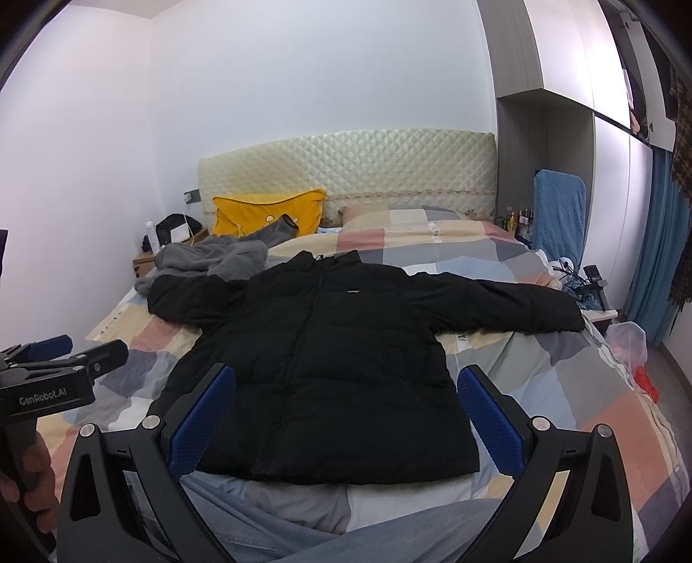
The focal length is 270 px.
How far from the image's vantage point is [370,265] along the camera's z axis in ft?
2.497

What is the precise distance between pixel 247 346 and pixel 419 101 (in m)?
1.418

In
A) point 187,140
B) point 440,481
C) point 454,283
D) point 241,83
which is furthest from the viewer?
point 187,140

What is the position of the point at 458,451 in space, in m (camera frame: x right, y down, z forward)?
(0.147, 0.209, 0.271)

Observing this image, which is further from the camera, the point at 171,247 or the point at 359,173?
the point at 359,173

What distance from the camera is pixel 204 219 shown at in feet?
5.209

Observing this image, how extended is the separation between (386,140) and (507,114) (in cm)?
73.6

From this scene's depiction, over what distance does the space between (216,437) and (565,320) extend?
752 millimetres

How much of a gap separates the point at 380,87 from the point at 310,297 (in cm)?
121.4

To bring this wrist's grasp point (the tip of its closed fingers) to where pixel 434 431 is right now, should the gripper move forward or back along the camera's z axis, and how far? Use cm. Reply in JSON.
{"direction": "forward", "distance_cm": 17.5}

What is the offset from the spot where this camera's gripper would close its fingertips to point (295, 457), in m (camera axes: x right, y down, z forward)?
(-0.062, 0.178, 0.155)

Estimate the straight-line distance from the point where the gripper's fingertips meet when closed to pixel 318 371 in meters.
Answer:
0.308

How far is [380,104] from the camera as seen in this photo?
3.819 feet

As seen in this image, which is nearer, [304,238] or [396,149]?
[304,238]

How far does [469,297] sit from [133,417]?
0.797 meters

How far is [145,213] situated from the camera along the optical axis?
140.2 centimetres

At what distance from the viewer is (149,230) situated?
1224 millimetres

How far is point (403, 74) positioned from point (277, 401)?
1.552 m

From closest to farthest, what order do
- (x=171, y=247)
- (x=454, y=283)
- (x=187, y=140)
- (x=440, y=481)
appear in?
(x=440, y=481) → (x=454, y=283) → (x=171, y=247) → (x=187, y=140)

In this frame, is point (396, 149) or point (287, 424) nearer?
point (287, 424)

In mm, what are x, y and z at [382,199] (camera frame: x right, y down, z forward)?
(201, -463, 1331)

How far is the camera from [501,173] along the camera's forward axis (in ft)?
3.927

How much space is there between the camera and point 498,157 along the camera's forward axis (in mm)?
1156

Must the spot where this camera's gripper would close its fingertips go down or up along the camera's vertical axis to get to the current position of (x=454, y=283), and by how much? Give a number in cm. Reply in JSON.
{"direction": "up", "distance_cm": 4.8}

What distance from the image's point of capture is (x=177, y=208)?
1553 mm

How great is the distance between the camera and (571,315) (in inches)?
18.64

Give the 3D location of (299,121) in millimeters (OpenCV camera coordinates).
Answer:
(-241, -915, 1244)
